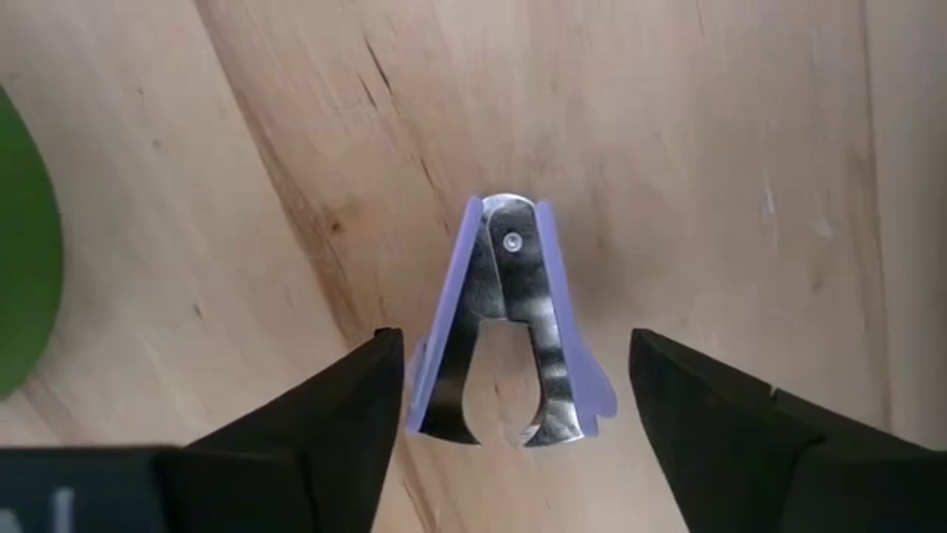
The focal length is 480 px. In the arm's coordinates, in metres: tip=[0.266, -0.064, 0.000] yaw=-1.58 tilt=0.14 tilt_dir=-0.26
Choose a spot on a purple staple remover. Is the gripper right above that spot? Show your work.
Purple staple remover: at (505, 283)
Spot straight below the gripper: (521, 354)
Gap right in the image ~ -0.004 m
Gap up in the image ~ 0.017 m
Image right, in the arm's axes = (cos(yaw), sin(yaw)) = (cos(-1.58), sin(-1.58)) = (-0.009, -1.000)
Image up, in the arm's axes = (-sin(yaw), cos(yaw)) = (1.000, -0.009)
Move = gap right * image right + gap up * image up = -0.004 * (-0.009, -1.000) + 0.017 * (1.000, -0.009) = (0.017, 0.004) m
Goal = tip + move = (0.266, -0.064) + (0.017, 0.004) = (0.283, -0.060) m
Distance to move = sqrt(0.017**2 + 0.004**2) = 0.017 m
Lined up (within 0.02 m)? 0.017 < 0.02, so yes
